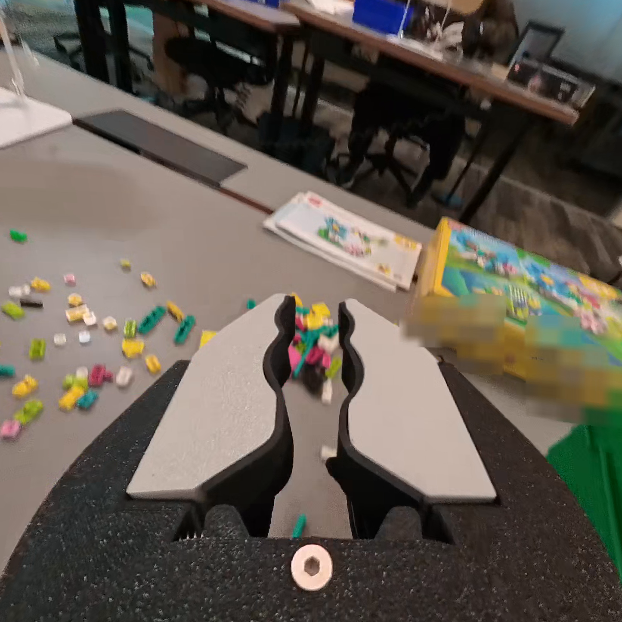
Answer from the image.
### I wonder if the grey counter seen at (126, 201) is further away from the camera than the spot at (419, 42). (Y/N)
N

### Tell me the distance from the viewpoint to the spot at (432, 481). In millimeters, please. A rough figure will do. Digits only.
63

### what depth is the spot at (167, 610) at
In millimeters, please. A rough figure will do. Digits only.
43

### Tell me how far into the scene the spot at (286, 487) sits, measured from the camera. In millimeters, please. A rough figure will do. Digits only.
242

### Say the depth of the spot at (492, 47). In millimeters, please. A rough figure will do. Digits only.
1742

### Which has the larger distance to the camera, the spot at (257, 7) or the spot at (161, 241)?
spot at (257, 7)

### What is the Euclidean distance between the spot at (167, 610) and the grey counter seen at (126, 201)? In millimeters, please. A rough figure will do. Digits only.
476

